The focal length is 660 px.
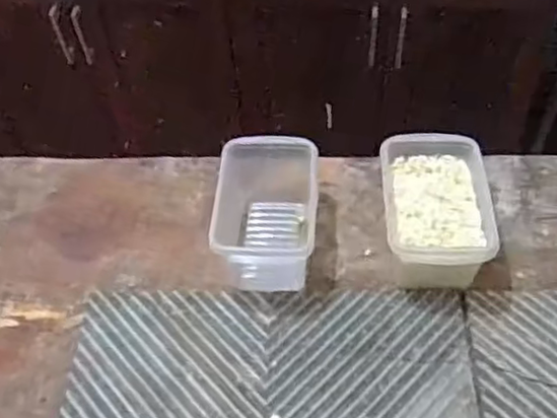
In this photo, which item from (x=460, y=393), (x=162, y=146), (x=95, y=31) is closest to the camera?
(x=460, y=393)

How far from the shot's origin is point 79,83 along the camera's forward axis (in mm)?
1526

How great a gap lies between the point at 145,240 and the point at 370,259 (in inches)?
10.33

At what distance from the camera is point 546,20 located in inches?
52.11

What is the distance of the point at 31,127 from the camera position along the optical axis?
1.58 metres

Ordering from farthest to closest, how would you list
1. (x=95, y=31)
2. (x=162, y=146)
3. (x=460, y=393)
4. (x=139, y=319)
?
(x=162, y=146) → (x=95, y=31) → (x=139, y=319) → (x=460, y=393)

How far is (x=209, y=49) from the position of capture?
147.5cm

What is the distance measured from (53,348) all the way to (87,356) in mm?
46

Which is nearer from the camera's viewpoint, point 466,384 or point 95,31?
point 466,384

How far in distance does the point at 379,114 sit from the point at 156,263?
79.7cm

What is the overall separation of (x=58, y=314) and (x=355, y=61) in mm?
894

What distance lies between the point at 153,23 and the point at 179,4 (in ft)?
0.24

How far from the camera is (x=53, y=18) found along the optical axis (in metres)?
1.41

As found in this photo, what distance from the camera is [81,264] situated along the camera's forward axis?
76.7 cm

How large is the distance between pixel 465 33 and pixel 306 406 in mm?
952

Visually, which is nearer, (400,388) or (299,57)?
(400,388)

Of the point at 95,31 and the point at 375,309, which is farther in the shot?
the point at 95,31

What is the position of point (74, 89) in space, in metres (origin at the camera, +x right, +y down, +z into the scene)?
(-0.477, -0.279, 1.530)

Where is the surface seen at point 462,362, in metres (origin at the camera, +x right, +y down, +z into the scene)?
(0.178, 0.148, 0.659)

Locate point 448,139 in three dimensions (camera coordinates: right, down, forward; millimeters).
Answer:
(184, -76, 712)

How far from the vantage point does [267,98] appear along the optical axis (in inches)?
59.72

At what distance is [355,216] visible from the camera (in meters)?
0.78

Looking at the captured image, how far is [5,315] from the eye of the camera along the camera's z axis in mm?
734
